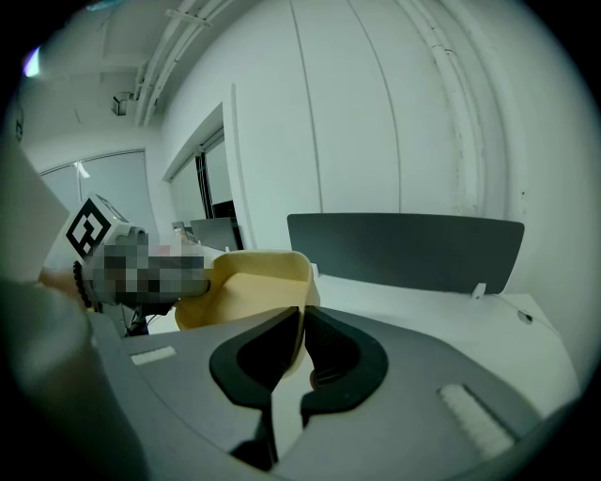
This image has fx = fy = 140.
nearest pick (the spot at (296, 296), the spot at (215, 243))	The spot at (296, 296)
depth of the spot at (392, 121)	13.6 inches
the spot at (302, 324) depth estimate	4.1 inches
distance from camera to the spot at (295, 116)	19.6 inches
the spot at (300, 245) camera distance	21.6 inches
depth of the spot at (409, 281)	14.7 inches
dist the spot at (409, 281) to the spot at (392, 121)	20.8 inches
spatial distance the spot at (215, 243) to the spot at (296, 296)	41.1 inches
